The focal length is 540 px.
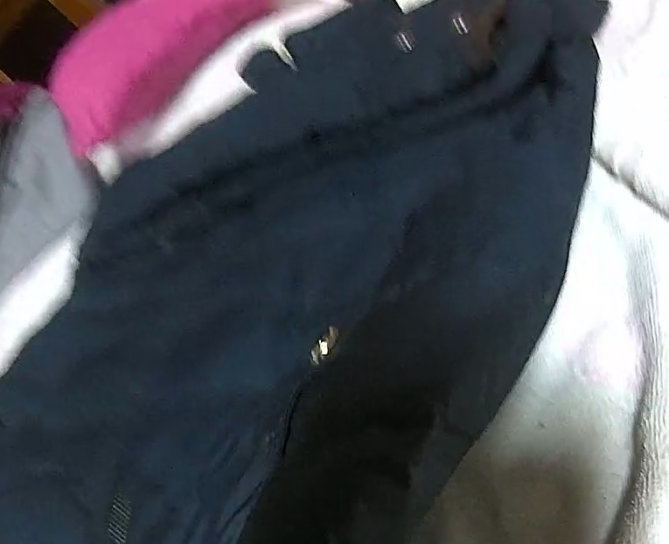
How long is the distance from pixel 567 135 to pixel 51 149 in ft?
2.680

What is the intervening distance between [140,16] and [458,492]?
0.719m

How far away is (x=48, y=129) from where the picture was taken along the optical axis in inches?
31.87

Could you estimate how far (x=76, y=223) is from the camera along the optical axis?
0.736m

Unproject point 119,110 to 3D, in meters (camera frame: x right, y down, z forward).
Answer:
(-0.266, -0.228, 0.652)

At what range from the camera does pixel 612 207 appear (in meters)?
0.198

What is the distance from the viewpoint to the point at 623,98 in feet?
0.815

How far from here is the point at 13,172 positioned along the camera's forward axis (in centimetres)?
80.3

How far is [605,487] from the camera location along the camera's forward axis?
130 mm

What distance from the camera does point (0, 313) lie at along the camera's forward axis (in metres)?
0.663

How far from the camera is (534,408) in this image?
0.526ft

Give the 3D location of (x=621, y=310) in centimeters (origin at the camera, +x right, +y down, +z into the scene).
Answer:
(9.8, 0.6, 16.6)

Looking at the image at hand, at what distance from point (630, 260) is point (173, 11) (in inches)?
25.24

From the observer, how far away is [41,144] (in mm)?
802

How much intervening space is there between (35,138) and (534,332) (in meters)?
0.893

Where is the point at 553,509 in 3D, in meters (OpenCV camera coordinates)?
(0.066, 0.062, 0.135)
